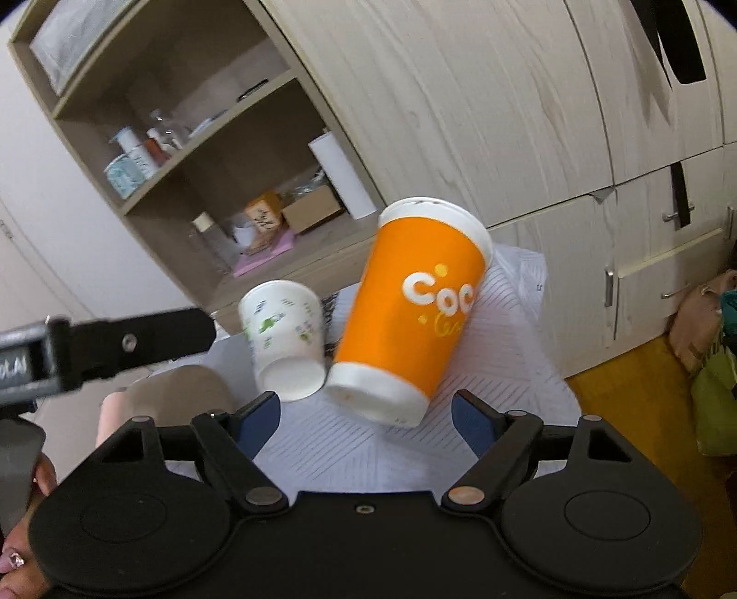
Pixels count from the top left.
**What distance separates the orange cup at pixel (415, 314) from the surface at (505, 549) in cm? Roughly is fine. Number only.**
15

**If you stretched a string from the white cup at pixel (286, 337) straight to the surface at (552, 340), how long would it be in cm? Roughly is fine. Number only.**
66

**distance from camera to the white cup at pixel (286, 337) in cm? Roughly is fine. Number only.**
24

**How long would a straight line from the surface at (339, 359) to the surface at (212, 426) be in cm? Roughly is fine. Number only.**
11

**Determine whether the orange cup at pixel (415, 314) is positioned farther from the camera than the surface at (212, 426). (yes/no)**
Yes.

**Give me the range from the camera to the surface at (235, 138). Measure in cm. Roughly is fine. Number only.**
72

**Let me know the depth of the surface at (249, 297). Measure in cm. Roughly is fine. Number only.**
28

